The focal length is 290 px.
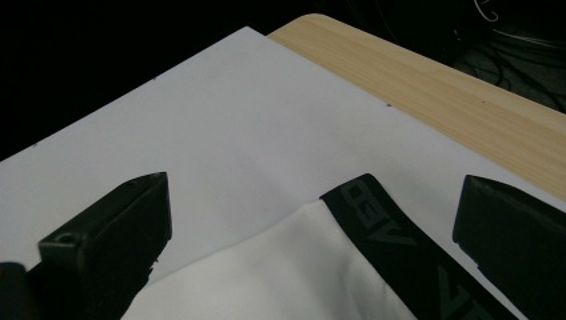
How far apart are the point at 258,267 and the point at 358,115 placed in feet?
0.45

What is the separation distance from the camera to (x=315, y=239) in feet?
0.56

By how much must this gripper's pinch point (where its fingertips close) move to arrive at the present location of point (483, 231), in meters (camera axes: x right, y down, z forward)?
(0.045, 0.013, -0.035)

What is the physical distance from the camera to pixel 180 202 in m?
0.21

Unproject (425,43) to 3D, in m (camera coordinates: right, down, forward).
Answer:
(0.567, -0.464, 1.147)

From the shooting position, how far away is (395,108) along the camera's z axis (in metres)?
0.23

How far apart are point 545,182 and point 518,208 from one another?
0.588 ft

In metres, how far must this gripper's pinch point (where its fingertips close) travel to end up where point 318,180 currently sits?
0.09

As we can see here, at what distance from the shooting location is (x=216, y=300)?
6.32 inches

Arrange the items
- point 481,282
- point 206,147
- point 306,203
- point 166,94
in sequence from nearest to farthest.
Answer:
point 481,282 < point 306,203 < point 206,147 < point 166,94

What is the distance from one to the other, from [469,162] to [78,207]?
0.28 meters

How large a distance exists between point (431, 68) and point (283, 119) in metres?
0.16

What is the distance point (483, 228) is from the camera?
7.7cm

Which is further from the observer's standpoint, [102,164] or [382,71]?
[382,71]

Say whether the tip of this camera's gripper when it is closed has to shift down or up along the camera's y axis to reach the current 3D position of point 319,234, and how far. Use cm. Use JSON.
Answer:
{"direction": "down", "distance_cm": 3.7}

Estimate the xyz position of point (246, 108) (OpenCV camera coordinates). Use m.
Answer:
(-0.032, -0.045, 0.255)

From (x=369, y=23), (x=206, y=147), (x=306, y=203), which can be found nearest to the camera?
(x=306, y=203)

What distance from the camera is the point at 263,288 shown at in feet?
0.53

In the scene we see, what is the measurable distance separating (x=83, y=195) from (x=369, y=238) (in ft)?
0.70

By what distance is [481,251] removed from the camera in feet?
0.26

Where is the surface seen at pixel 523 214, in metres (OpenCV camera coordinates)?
(0.056, 0.013, 0.067)

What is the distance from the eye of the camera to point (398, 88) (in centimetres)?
27.3

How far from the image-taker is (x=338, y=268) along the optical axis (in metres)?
0.16

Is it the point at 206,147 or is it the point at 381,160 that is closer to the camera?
the point at 381,160

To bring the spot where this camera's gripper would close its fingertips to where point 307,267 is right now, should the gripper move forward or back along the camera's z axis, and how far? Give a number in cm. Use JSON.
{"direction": "forward", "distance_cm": 5.0}

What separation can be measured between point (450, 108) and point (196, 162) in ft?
0.71
